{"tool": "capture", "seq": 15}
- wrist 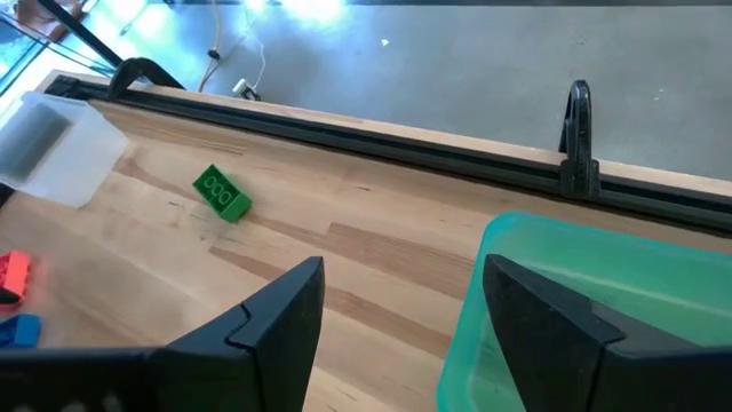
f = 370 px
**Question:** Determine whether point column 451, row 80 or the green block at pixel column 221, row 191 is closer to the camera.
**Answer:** green block at pixel column 221, row 191

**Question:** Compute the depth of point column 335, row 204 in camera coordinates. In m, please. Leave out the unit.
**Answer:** 0.356

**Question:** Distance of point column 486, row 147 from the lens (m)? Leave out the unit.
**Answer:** 0.327

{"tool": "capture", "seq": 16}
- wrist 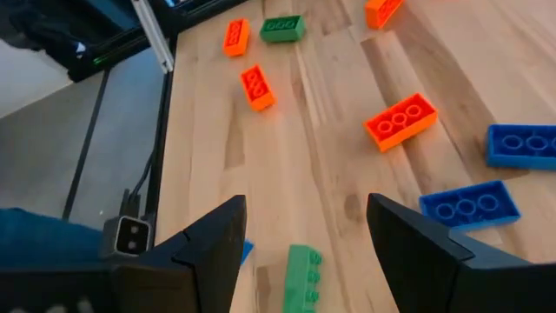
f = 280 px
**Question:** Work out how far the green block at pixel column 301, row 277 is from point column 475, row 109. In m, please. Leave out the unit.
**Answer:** 0.240

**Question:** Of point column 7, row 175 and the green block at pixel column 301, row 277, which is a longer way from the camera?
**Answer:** point column 7, row 175

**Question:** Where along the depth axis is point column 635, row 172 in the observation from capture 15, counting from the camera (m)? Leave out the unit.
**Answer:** 0.269

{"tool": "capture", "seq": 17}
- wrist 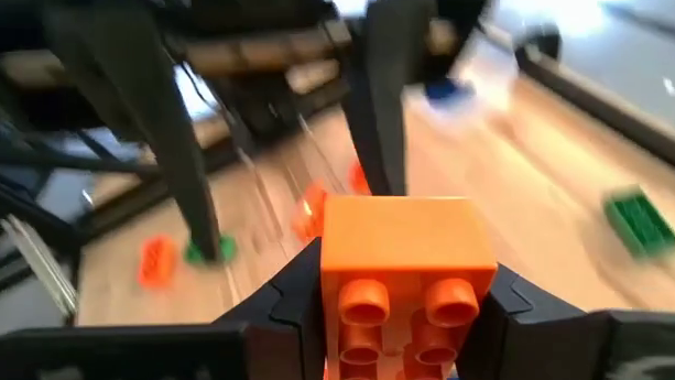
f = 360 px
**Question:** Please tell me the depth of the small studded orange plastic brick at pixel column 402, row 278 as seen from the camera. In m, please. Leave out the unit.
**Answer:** 0.067

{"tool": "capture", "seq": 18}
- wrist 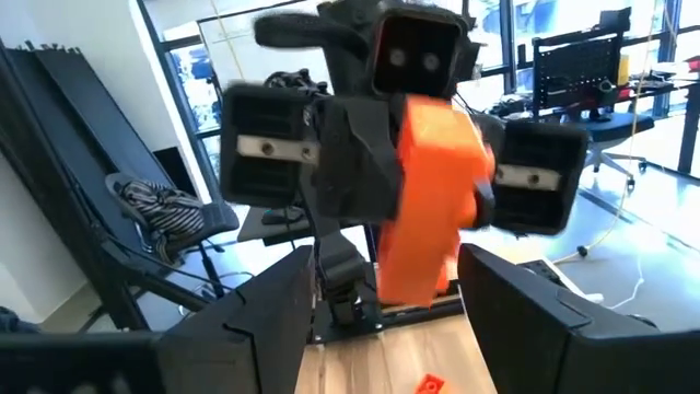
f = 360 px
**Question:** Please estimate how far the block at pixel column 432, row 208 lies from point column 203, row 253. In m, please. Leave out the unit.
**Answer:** 2.125

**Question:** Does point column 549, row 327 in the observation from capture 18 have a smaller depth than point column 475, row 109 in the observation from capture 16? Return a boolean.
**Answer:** True

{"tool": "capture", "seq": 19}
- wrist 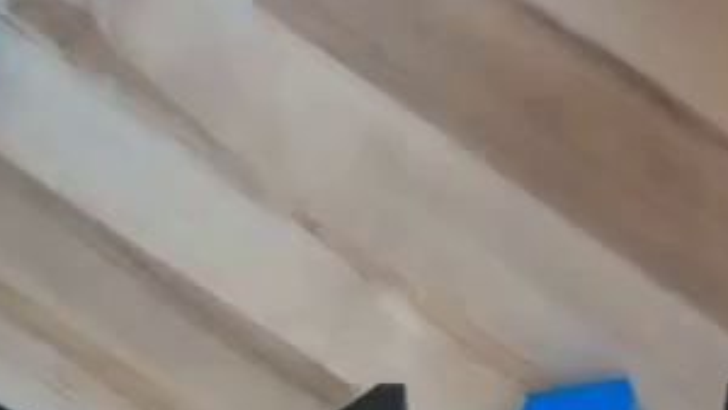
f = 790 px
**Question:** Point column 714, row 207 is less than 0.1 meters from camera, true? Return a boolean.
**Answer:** False

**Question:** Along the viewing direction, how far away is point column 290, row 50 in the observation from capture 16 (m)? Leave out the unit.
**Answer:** 0.430

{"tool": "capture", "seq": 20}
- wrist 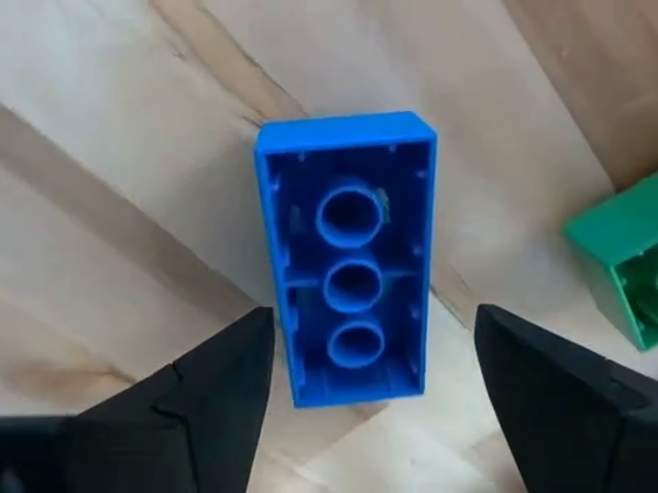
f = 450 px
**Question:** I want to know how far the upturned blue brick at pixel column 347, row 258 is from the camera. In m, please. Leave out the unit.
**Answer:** 0.093

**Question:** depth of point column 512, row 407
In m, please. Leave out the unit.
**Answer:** 0.086

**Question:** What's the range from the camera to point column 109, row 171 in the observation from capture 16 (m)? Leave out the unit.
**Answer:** 1.873

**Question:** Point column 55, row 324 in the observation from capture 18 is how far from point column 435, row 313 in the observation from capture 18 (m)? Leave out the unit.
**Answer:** 3.104

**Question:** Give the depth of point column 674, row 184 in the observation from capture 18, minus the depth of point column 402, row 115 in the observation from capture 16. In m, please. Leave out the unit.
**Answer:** 2.379

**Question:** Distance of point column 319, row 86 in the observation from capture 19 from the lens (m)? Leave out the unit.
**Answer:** 0.227

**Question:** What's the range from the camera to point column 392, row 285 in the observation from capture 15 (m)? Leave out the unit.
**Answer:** 0.301

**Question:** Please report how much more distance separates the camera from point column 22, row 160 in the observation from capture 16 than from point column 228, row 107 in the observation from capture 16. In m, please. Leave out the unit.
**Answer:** 1.934

